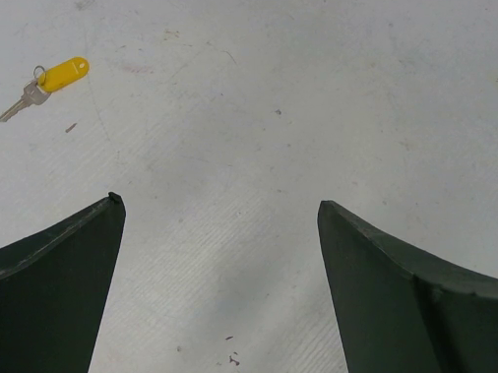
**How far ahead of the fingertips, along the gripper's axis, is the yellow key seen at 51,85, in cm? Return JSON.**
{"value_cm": 19.8}

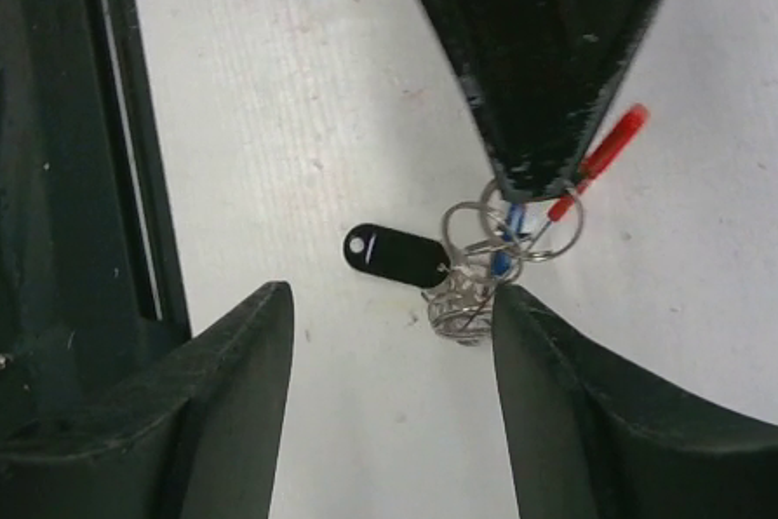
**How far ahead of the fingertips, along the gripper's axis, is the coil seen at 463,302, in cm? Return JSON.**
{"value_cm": 8.6}

